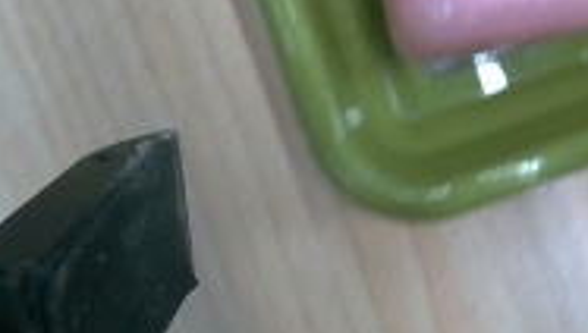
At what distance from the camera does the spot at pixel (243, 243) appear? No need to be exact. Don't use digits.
One hundred fifty-nine millimetres.
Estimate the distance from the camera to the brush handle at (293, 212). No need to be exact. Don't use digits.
Not visible.
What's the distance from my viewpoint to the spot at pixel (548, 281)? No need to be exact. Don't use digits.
One hundred fifty-four millimetres.
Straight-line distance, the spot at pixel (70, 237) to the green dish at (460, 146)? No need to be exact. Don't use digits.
Seventy-one millimetres.
